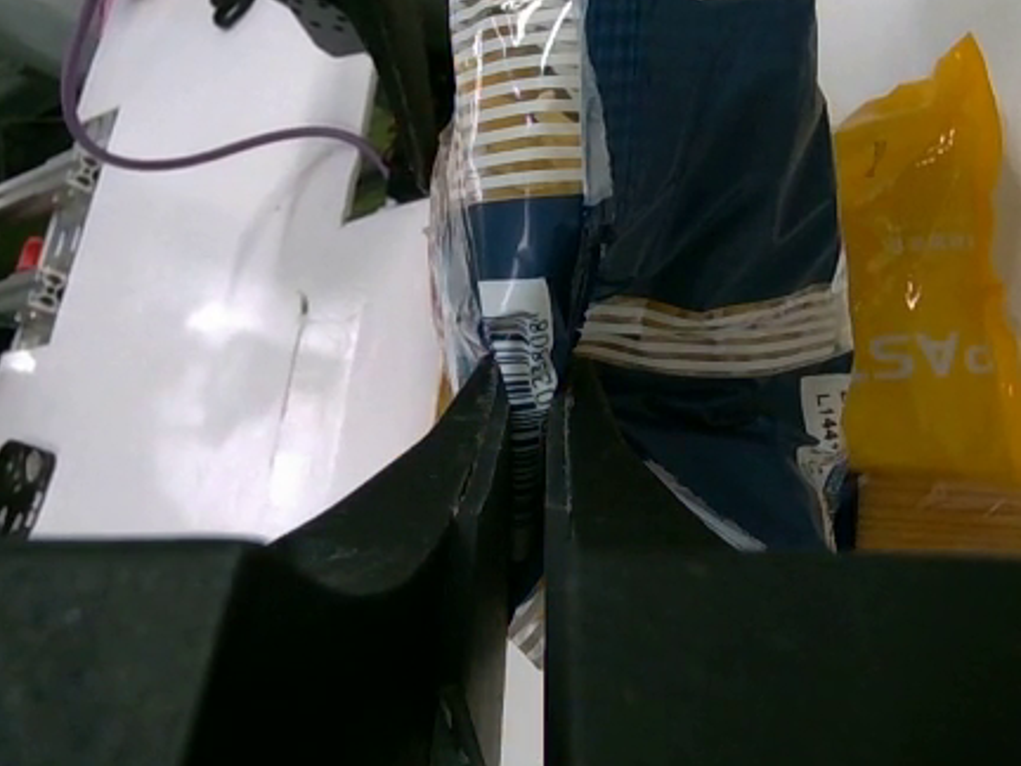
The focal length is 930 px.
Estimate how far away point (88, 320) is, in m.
0.78
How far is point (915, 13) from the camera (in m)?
0.41
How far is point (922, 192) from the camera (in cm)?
33.2
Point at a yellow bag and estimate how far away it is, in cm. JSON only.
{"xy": [939, 400], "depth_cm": 31.9}
